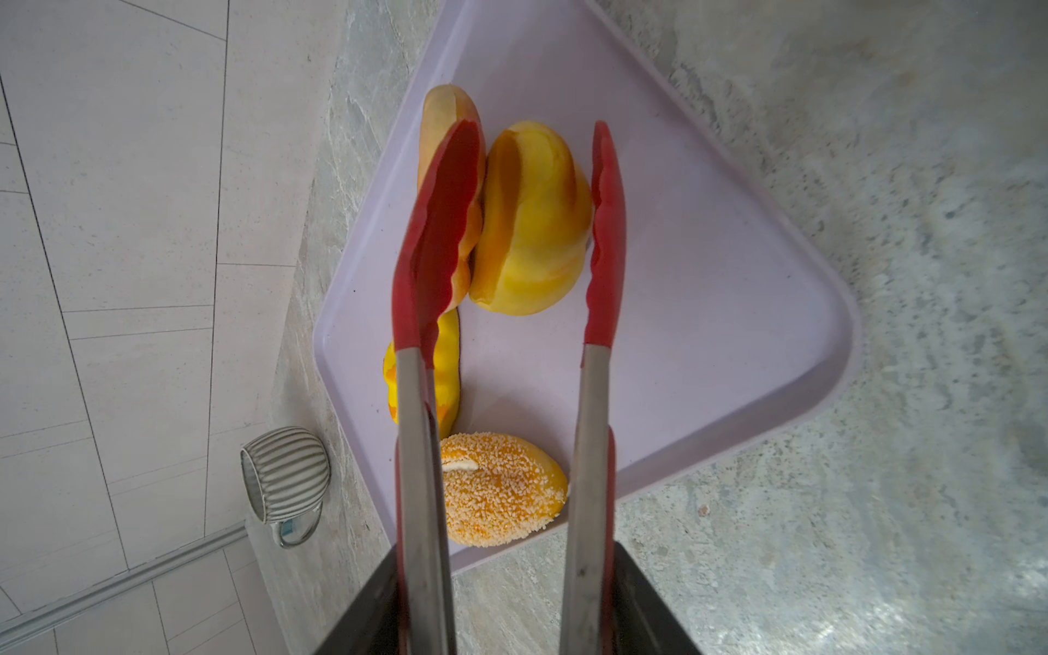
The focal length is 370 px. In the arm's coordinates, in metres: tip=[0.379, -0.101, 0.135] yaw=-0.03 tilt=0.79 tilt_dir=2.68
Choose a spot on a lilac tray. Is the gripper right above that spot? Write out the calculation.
Lilac tray: at (737, 344)
Spot straight below the gripper: (661, 434)
Gap right in the picture ~ 0.028 m
Gap up in the picture ~ 0.044 m
Picture right, in the arm's axes = (cos(yaw), sin(yaw)) = (cos(-0.03), sin(-0.03)) = (1.000, -0.030)
Picture up, in the arm's axes = (-sin(yaw), cos(yaw)) = (0.030, 1.000)
Move = gap right * picture right + gap up * picture up = 0.028 * (1.000, -0.030) + 0.044 * (0.030, 1.000) = (0.029, 0.043) m
New position = tip + move = (0.379, -0.101) + (0.029, 0.043) = (0.408, -0.058) m
Length of the move = sqrt(0.029**2 + 0.043**2) = 0.052 m
Lined up (within 0.02 m)? 0.052 >= 0.02, so no
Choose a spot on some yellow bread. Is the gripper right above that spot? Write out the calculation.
Yellow bread: at (504, 481)
Spot straight below the gripper: (661, 434)
Gap right in the picture ~ -0.070 m
Gap up in the picture ~ -0.032 m
Picture right, in the arm's axes = (cos(yaw), sin(yaw)) = (cos(-0.03), sin(-0.03)) = (1.000, -0.030)
Picture up, in the arm's axes = (-sin(yaw), cos(yaw)) = (0.030, 1.000)
Move = gap right * picture right + gap up * picture up = -0.070 * (1.000, -0.030) + (-0.032) * (0.030, 1.000) = (-0.071, -0.030) m
New position = tip + move = (0.379, -0.101) + (-0.071, -0.030) = (0.308, -0.131) m
Length of the move = sqrt((-0.071)**2 + (-0.030)**2) = 0.077 m
Lined up (within 0.02 m)? 0.077 >= 0.02, so no
